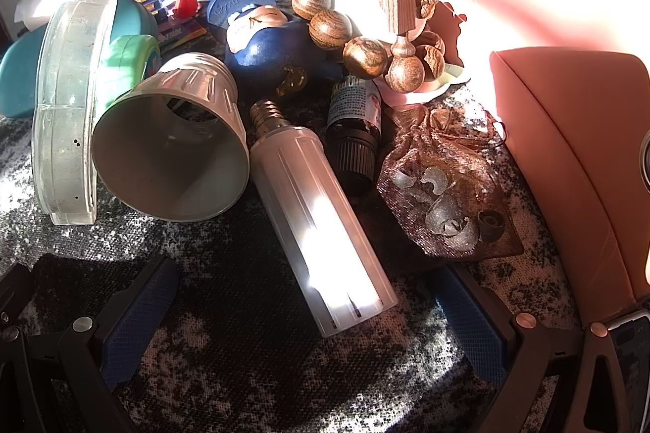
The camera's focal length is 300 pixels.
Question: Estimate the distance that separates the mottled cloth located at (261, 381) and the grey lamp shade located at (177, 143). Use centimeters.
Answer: That's roughly 10 cm.

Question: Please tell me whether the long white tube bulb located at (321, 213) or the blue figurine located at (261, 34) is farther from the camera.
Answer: I think the blue figurine.

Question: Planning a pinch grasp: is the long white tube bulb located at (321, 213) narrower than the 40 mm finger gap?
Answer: Yes

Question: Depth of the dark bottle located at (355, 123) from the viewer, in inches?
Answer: Roughly 5 in.

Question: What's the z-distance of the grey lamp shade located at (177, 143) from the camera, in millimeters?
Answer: Looks like 131 mm.

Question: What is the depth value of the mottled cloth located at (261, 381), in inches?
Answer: I'd say 3 in.

